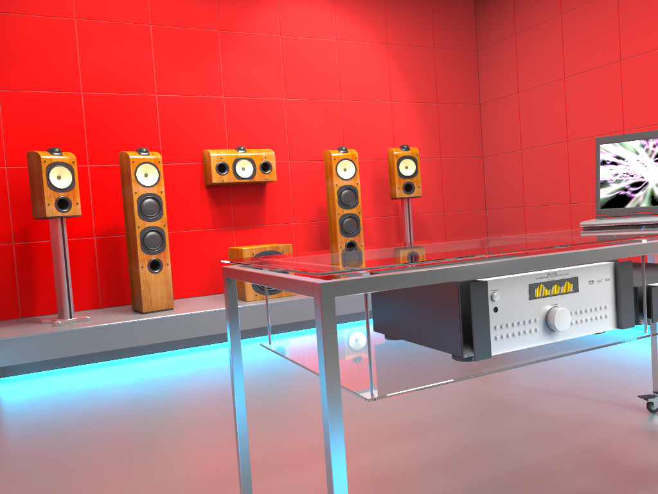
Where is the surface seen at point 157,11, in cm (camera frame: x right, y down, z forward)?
(-124, -170, 413)

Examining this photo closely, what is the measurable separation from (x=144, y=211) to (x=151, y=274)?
0.40m

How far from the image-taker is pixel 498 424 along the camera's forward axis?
202cm

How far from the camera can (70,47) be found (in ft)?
12.8

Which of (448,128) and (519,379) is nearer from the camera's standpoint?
(519,379)

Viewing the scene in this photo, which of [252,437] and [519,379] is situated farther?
[519,379]

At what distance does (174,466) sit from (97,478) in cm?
23

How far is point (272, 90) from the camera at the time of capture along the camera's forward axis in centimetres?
453

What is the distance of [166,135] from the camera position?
4.18m

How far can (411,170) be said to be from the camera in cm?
446

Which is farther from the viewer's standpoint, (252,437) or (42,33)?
(42,33)

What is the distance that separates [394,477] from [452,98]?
4273mm

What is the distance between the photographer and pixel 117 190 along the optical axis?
4.04 meters

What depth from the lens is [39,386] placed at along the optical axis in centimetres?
298

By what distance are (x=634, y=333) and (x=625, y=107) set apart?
343 centimetres

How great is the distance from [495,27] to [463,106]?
739 millimetres

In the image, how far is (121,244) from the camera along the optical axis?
405cm

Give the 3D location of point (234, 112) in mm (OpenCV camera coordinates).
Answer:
(-726, -1034, 4396)

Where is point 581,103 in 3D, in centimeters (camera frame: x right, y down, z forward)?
(196, -111, 441)

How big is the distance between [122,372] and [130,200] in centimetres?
108

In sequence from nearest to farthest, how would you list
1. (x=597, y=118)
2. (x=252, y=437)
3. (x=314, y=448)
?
(x=314, y=448), (x=252, y=437), (x=597, y=118)

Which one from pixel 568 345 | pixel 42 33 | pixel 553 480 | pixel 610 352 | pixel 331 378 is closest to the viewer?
pixel 331 378

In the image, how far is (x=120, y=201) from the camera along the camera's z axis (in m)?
4.05
